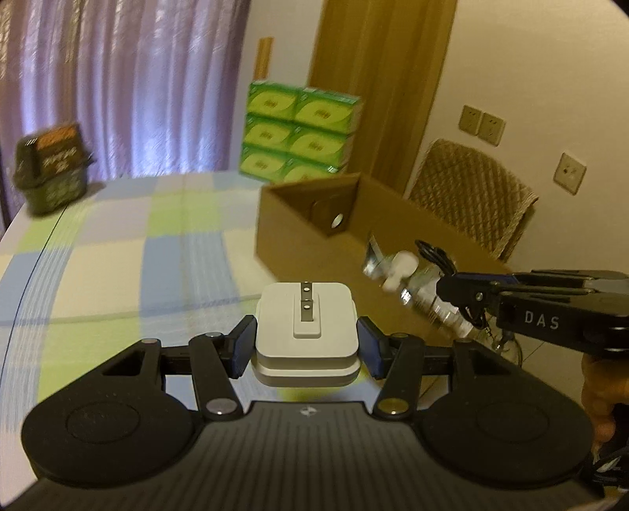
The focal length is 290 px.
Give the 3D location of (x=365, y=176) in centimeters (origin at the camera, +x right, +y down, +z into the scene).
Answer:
(10.3, -13.8, 52.4)

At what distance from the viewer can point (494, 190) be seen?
0.72 meters

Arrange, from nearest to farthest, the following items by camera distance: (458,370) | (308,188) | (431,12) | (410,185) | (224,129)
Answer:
(458,370) → (308,188) → (431,12) → (410,185) → (224,129)

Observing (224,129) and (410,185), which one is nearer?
(410,185)

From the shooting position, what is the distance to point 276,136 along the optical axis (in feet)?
2.20

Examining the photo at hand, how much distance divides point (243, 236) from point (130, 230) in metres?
0.22

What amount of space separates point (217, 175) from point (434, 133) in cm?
76.3

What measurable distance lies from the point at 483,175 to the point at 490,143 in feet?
0.40

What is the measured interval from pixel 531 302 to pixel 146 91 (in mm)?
1614

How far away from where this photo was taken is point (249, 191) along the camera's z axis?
2.228 feet

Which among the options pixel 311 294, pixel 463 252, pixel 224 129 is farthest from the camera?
pixel 224 129

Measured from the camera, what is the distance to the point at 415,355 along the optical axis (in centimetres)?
8.7

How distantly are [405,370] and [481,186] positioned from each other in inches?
34.20

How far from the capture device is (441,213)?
0.89 m

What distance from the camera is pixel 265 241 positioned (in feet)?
1.45

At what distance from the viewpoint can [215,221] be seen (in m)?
0.55

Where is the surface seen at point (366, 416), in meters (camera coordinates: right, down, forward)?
(0.013, 0.037, 0.058)

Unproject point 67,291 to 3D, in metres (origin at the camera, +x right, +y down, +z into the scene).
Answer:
(-0.362, 0.060, 0.327)

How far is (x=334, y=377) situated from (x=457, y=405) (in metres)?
0.08

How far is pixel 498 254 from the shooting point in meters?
0.71

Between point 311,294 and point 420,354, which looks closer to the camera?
point 420,354

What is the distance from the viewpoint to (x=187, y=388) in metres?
0.28

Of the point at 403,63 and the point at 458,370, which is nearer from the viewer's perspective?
the point at 458,370
